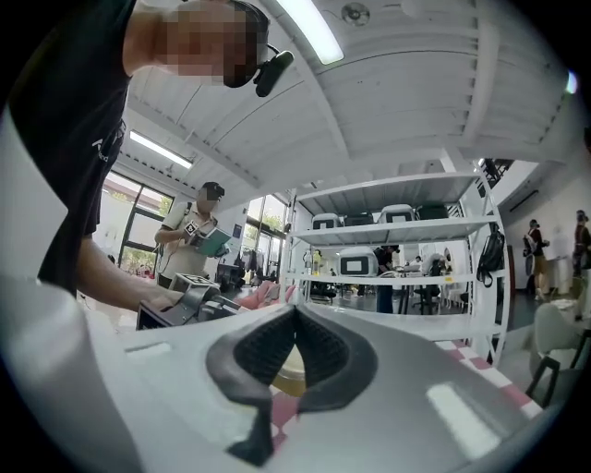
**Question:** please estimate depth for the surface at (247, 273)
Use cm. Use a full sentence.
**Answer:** The distance from the camera to the surface at (247, 273) is 533.6 centimetres.

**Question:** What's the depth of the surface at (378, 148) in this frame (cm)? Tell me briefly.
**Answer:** The surface at (378, 148) sits 189.5 centimetres from the camera.

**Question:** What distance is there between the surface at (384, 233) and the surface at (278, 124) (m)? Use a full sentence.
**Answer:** The vector from the surface at (384, 233) to the surface at (278, 124) has a length of 2.062 metres.

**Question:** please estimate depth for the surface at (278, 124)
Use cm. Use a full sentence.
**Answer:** Seen from the camera, the surface at (278, 124) lies at a depth of 175.2 centimetres.

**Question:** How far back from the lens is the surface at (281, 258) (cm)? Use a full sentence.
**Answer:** The distance from the camera to the surface at (281, 258) is 682.9 centimetres.

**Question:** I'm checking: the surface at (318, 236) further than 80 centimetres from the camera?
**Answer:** Yes

